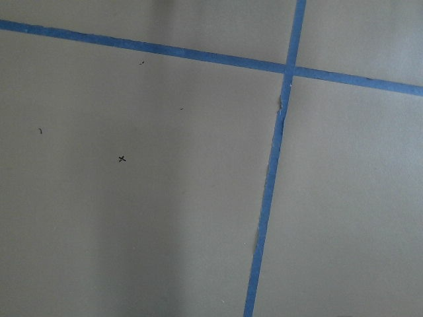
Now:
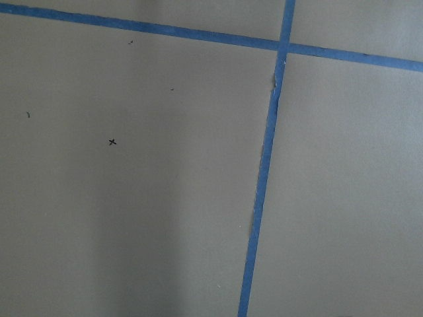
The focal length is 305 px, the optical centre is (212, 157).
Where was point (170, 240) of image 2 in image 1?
[176, 255]
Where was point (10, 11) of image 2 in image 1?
[25, 30]
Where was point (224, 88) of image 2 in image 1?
[231, 109]
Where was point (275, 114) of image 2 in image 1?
[280, 134]
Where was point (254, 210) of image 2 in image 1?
[258, 227]
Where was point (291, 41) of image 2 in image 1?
[297, 64]
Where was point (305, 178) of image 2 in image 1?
[308, 197]
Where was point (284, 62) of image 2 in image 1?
[290, 84]
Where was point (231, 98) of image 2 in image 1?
[238, 118]
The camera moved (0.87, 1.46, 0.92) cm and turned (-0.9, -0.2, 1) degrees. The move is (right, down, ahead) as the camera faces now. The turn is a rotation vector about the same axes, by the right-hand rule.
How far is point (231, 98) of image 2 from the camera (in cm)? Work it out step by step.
In image 1: (238, 118)
Lens distortion: small
With the camera's turn undone = (238, 118) rotated by (0.9, 0.2, -1) degrees = (238, 113)
Shift in y = 113 - 98 = 15 px
Pixels from centre = 113 - 157 = -44 px
Depth = (focal length * move down - pixels from centre * move ahead) / shift = (305 * 1.46 - (-44) * 0.92) / 15 = (445.3 - (-40.48)) / 15 = 485.78 / 15 = 32.4 cm
